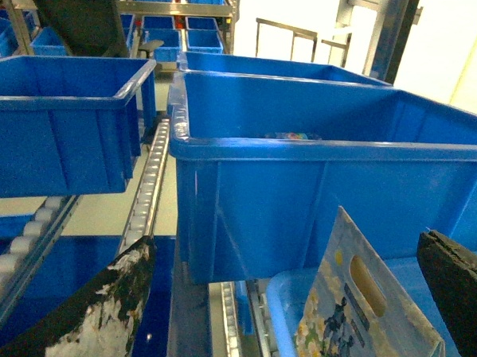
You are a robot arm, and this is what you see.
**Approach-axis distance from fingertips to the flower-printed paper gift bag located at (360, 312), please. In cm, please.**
6.6cm

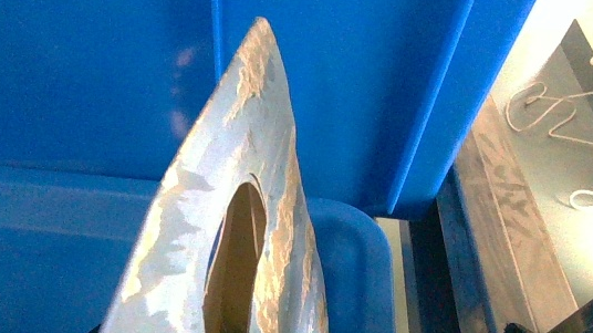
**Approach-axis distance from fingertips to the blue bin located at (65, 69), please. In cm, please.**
13.9cm

